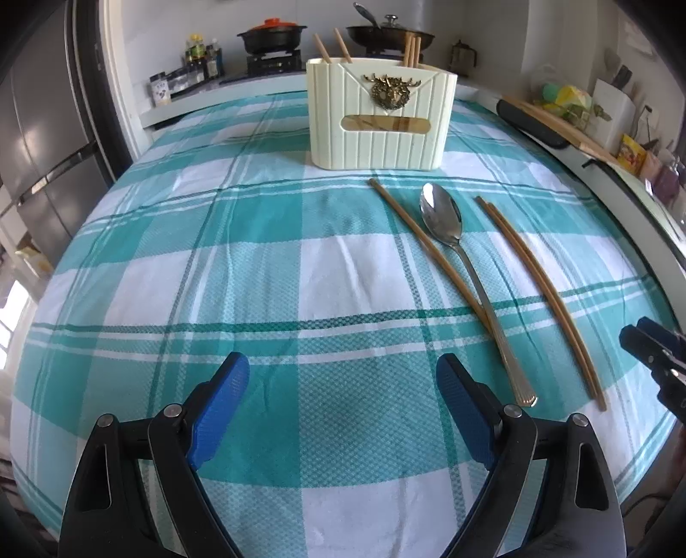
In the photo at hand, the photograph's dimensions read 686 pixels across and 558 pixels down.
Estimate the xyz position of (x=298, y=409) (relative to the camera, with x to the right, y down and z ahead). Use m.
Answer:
(-0.023, 0.066, 0.128)

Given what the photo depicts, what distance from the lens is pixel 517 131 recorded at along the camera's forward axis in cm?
46.2

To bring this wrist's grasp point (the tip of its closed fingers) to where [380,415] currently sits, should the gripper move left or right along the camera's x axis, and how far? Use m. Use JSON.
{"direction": "right", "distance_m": 0.021}

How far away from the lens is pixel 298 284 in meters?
0.180

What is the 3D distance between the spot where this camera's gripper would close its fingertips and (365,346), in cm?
2.6

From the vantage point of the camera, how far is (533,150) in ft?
1.258

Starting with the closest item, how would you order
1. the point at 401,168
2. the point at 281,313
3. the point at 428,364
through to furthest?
the point at 428,364, the point at 281,313, the point at 401,168

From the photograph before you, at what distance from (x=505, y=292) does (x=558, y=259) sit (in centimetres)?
10.0

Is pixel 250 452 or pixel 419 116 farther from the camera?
pixel 419 116

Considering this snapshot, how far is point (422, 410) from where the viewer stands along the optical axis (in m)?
0.126

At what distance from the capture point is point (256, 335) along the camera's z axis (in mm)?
156

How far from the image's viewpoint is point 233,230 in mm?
218

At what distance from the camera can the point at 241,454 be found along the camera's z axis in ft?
0.362

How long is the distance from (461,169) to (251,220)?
0.856 feet

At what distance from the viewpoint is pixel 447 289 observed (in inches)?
7.00

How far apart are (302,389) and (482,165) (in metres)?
0.360

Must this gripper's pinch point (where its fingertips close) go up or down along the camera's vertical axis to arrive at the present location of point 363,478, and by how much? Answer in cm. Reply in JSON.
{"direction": "down", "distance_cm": 6.0}

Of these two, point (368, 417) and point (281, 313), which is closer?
point (368, 417)

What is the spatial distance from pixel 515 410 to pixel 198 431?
0.331ft

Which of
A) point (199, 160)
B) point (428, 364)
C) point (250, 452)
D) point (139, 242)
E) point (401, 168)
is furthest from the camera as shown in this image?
point (199, 160)

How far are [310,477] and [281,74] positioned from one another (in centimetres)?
84.6

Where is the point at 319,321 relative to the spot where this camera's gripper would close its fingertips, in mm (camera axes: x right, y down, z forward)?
(-13, -12, 32)

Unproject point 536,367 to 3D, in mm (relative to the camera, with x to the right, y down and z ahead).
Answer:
(132, 56, 136)

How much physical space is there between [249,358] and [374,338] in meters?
0.076

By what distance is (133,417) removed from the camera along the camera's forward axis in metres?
0.114

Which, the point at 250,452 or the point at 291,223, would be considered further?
the point at 291,223

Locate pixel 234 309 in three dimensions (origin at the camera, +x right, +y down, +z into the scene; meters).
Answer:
(-0.071, 0.017, 0.168)
